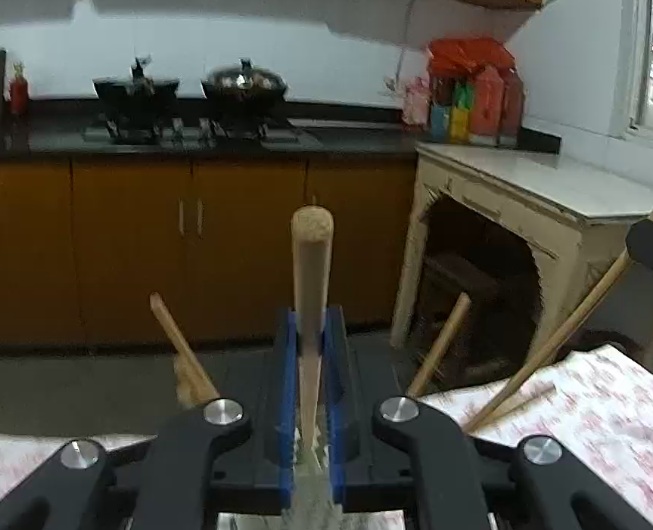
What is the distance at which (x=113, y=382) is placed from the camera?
1.41 meters

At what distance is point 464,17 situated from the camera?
2041 millimetres

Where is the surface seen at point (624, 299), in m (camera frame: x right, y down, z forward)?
(1.180, 0.172, 1.573)

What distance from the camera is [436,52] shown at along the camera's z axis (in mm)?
1996

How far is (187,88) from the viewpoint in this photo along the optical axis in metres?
1.74

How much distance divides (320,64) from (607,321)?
165.4 cm

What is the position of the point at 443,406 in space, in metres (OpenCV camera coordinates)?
(0.159, 0.196, 0.604)

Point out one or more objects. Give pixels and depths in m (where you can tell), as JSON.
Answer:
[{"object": "floral tablecloth", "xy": [652, 441], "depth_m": 0.524}, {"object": "pale green perforated basket", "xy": [304, 528], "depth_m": 0.354}, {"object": "wooden chopstick", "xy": [312, 274]}, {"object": "cream side table", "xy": [546, 199], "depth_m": 1.013}]

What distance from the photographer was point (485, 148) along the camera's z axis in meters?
1.68

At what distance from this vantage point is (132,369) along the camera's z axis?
1494 millimetres

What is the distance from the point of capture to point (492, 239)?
5.951 ft

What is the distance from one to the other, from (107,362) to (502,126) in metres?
1.92

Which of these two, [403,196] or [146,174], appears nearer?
[146,174]

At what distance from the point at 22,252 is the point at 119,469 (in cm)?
149.9

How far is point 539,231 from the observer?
1.05m

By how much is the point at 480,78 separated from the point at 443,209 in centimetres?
66.8

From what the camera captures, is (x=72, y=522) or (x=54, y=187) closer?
(x=72, y=522)

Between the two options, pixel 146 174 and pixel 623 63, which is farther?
pixel 623 63
